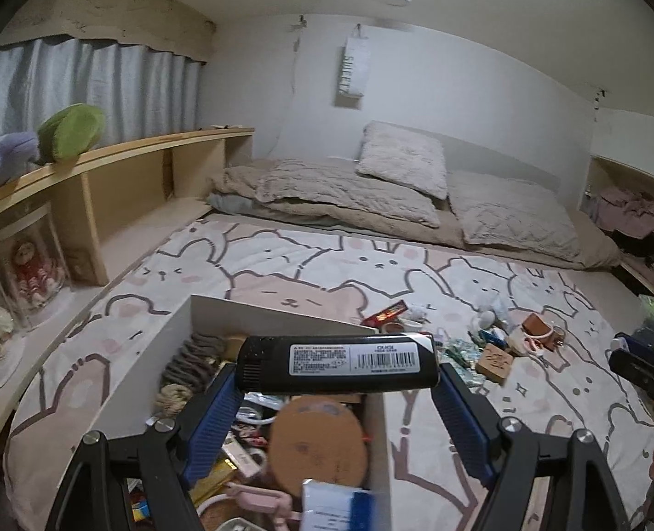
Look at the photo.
**please estimate depth for the spot at (329, 288)
A: 33.2 centimeters
B: 65.6 centimeters**
B

**quick q: the spot at (482, 354) farther from cam than the spot at (506, 127)?
A: No
B: Yes**
A

**Which object, the spot at (290, 366) or the spot at (541, 125), has more distance to the camera?
A: the spot at (290, 366)
B: the spot at (541, 125)**
B

**Which lies at the greater depth: the spot at (530, 288) or the spot at (308, 137)?
A: the spot at (308, 137)
B: the spot at (530, 288)**
A

**What's the distance between the spot at (530, 288) and the spot at (506, 127)?
A: 159.1 centimeters
B: 460.4 centimeters
C: 270.6 centimeters
D: 93.5 centimeters**
D

**Distance from the spot at (290, 366) to the spot at (541, 125)?
A: 104.4 centimeters
B: 491.2 centimeters
C: 293.2 centimeters
D: 175.0 centimeters**
D

